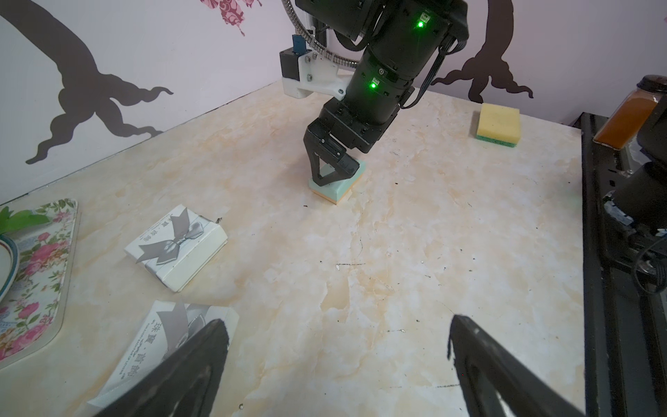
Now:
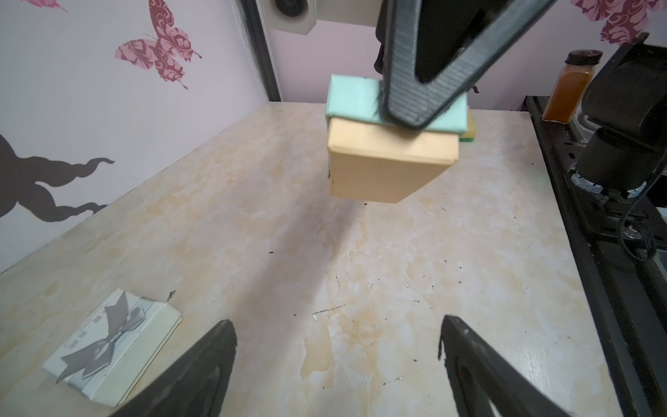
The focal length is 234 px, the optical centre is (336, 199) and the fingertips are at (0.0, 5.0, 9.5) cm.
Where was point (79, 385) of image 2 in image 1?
[153, 269]
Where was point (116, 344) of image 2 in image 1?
[181, 246]
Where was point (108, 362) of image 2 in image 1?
[175, 257]
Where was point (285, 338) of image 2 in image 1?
[311, 277]
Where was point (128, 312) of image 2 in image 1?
[189, 224]
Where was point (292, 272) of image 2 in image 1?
[322, 226]
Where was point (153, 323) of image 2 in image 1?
[208, 238]
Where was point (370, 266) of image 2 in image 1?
[391, 237]
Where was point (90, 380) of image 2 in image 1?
[162, 267]
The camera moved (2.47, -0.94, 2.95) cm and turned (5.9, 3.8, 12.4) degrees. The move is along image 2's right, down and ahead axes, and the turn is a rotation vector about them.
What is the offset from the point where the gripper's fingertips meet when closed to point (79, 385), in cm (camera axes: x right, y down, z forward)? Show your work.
Match in image 1: (153, 269)
Lens distortion: small
With the camera's turn undone = (153, 269) rotated by (-5.9, -3.8, -12.4) degrees = (141, 345)
Disparity in x = 141 − 79 = 62 px
Pixels from centre = 141 − 336 = -195 px
Depth = (focal length × move right − pixels from centre × move ahead) / disparity = (234 × 2.47 − (-195) × 2.95) / 62 = (577.98 − (-575.25)) / 62 = 1153.23 / 62 = 18.6 cm
Right of the camera ≈ -20.5 cm
Down from the camera ≈ 13.9 cm
Offset = (right, down, depth) − fingertips = (-20.5, 13.9, 18.6) − (0.0, 5.0, 9.5) = (-20.5, 8.9, 9.1) cm
Between the fingers? no
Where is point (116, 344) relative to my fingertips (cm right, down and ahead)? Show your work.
Match in image 1: (181, 246)
Lens distortion: small
With the camera's turn undone = (181, 246) rotated by (-5.9, -3.8, -12.4) degrees = (170, 312)
Disparity in x = 170 − 116 = 54 px
Pixels from centre = 170 − 336 = -166 px
Depth = (focal length × move right − pixels from centre × move ahead) / disparity = (234 × 2.47 − (-166) × 2.95) / 54 = (577.98 − (-489.7)) / 54 = 1067.68 / 54 = 19.8 cm
Right of the camera ≈ -18.7 cm
Down from the camera ≈ 11.6 cm
Offset = (right, down, depth) − fingertips = (-18.7, 11.6, 19.8) − (0.0, 5.0, 9.5) = (-18.7, 6.6, 10.3) cm
Between the fingers? no
